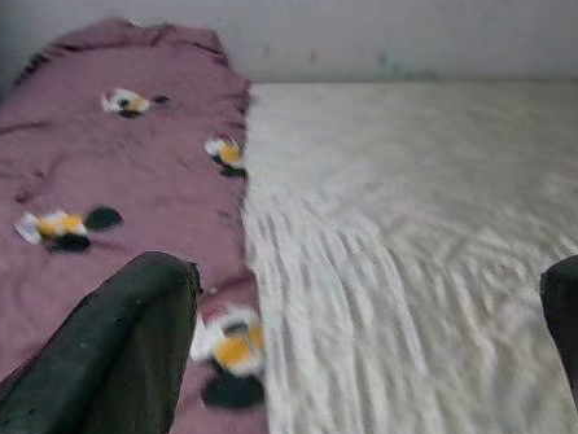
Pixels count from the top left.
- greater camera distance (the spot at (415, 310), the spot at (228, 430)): the spot at (415, 310)
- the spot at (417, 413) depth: 467mm
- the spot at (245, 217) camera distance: 783mm
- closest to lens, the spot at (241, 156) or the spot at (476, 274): the spot at (476, 274)
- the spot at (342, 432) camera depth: 454mm
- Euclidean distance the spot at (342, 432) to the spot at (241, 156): 567mm
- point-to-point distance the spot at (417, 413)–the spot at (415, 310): 149mm
